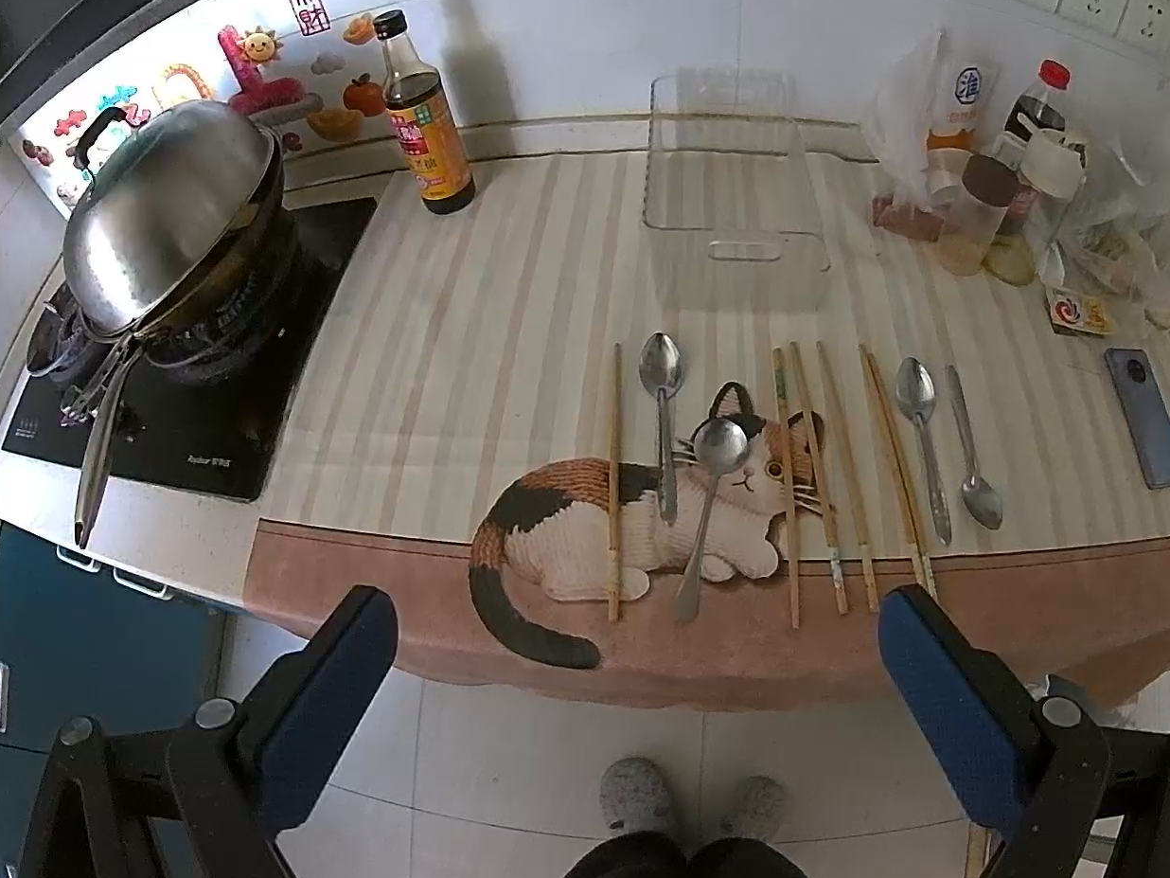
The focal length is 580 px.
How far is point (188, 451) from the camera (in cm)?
47.8
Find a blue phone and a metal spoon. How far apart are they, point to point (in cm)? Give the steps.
Blue phone: at (1124, 363), depth ≈ 46.1 cm
Metal spoon: at (661, 367), depth ≈ 47.7 cm
Difference in the image plane ≈ 49.9 cm
Depth difference = 47.7 − 46.1 = 1.6 cm
Distance = √(difference in the image plane² + depth difference²) = √(49.9² + 1.6²) = 49.9 cm
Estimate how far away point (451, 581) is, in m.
0.41
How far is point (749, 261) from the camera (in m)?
0.45
